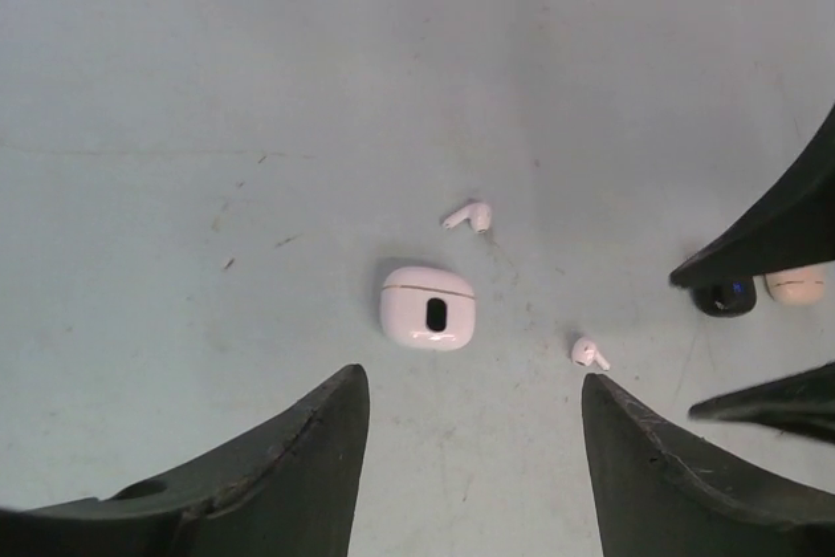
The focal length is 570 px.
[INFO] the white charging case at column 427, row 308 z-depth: 30.4 centimeters
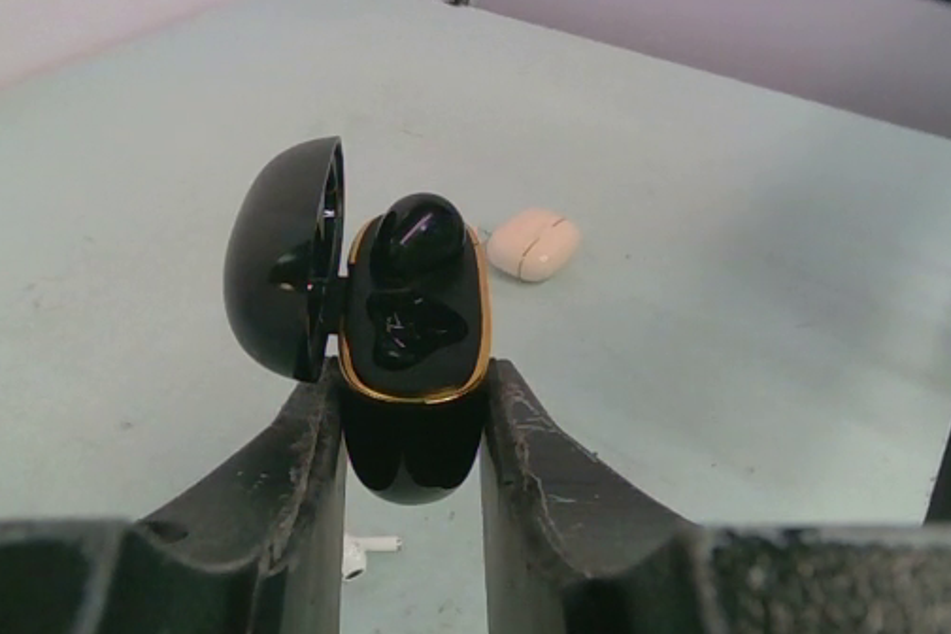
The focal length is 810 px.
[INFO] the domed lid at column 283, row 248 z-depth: 11.1 centimeters
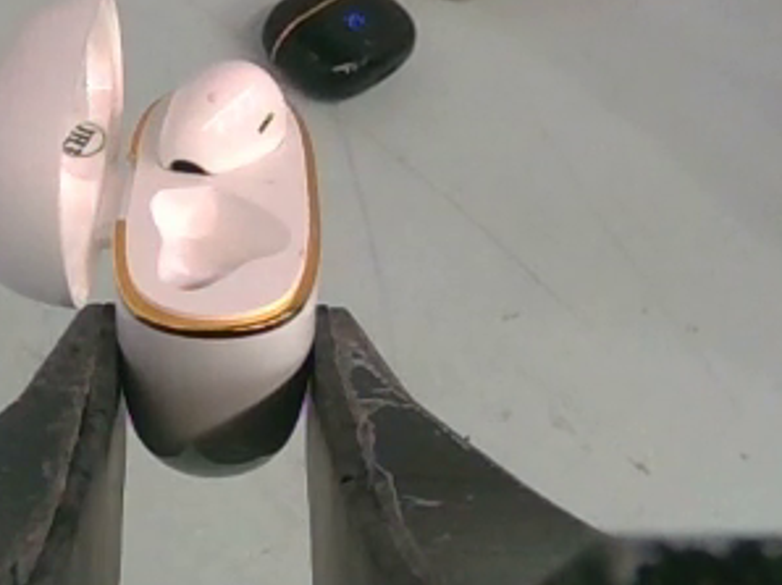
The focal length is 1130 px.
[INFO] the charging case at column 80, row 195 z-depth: 12.0 centimeters
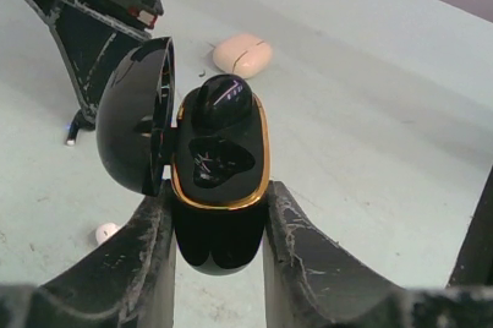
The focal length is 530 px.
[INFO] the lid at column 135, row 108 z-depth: 11.4 centimeters
